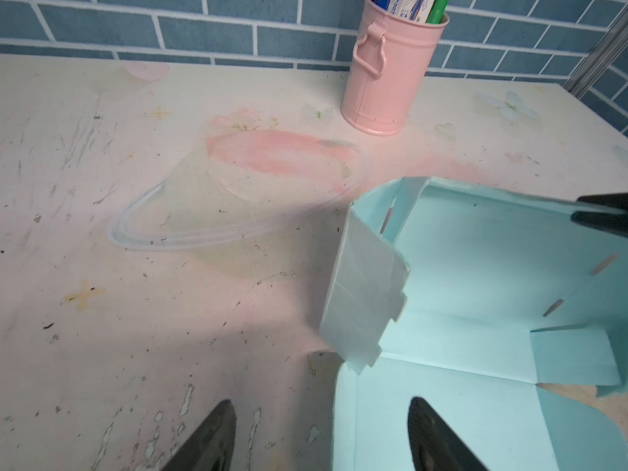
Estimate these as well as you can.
<question>I'd like to know the distance between the box panel at (462, 407) and the surface at (312, 449). [m]</question>
<answer>0.112</answer>
<question>What's the distance from my viewpoint to the box panel at (462, 407) (m)?</question>
<answer>0.180</answer>
<question>Straight-line distance, the surface at (38, 67) to the surface at (583, 24) (m)?</question>
<answer>0.895</answer>
<question>Find the distance between the surface at (236, 276) and the camera. [m]</question>
<answer>0.220</answer>
